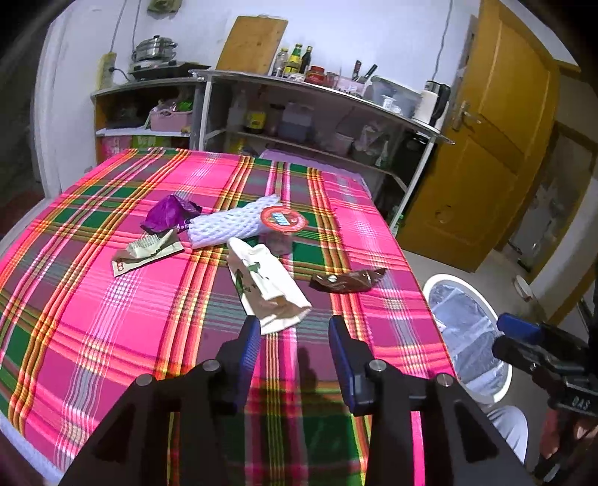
Which is further off, the spot at pixel 407,325 or the spot at pixel 182,135?
spot at pixel 182,135
Tell me the distance between the camera and the spot at pixel 247,228. Report lengths in millimetres. A rough figure will do. Leave out the unit.
241
am i right that the spot at pixel 317,397 is further from camera than the spot at pixel 307,155
Reply YES or NO.
NO.
